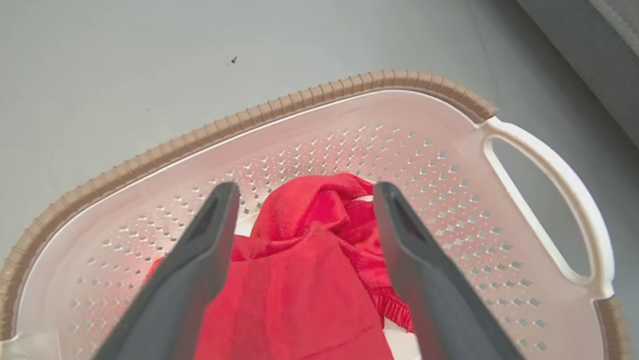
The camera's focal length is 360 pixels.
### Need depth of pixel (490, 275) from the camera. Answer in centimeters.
about 25.9 cm

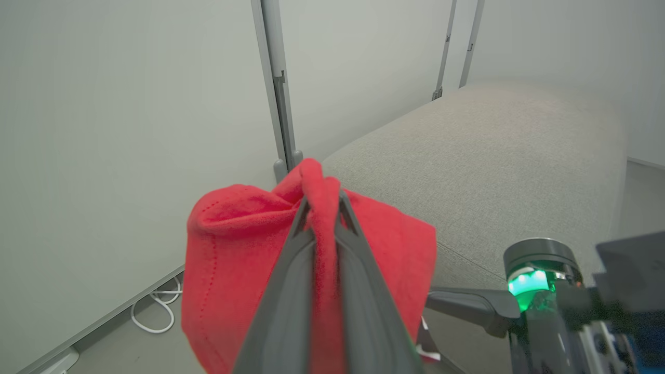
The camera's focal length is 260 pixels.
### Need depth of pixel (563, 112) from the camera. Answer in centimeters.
about 70.7 cm

